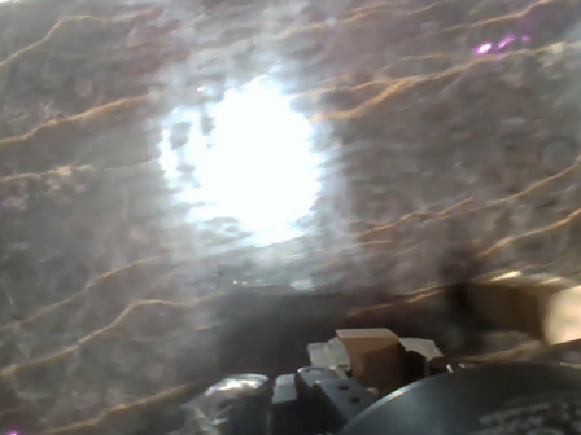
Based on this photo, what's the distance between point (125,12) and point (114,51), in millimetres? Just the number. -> 20
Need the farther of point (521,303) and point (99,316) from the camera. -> point (99,316)
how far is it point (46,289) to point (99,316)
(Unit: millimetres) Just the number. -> 30
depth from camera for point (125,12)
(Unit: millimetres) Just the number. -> 293
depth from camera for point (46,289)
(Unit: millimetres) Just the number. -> 289
